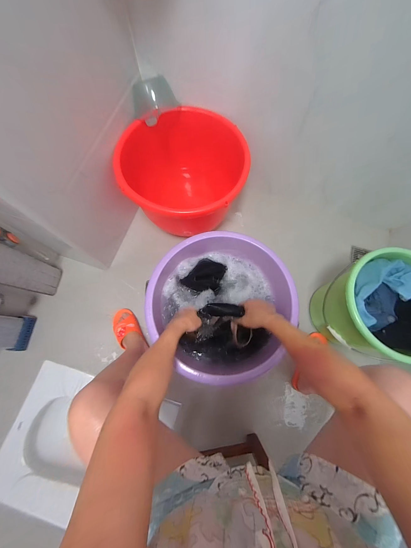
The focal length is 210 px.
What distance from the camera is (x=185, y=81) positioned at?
74.4 cm

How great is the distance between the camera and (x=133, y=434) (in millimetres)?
254

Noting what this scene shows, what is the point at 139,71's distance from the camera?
689mm

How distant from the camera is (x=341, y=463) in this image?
0.394 metres

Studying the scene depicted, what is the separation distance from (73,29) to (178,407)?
1.108m

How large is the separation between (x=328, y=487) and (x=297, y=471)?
0.058 meters

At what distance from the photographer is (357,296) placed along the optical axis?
0.602 metres

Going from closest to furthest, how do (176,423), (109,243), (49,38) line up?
(49,38) < (176,423) < (109,243)

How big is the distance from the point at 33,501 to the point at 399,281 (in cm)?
139.5

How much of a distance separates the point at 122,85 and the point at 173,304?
2.303ft

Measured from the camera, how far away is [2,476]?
2.272ft

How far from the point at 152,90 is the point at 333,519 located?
3.762 ft

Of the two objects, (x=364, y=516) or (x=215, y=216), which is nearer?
(x=364, y=516)

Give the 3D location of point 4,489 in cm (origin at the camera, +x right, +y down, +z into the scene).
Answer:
(-66.9, 71.5, 68.9)

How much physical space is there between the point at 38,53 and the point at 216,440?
113.2 cm

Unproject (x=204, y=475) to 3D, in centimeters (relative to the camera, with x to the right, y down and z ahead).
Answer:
(-0.2, 38.5, 39.6)

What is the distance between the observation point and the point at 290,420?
2.471ft

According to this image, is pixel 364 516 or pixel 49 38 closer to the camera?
pixel 364 516

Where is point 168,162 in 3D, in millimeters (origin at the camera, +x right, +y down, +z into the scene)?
(-146, -445, 828)

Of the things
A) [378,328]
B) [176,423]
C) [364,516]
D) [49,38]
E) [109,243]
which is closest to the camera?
[364,516]

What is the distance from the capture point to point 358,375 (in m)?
0.293

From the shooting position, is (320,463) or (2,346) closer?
(320,463)

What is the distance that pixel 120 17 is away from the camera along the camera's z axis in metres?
0.566
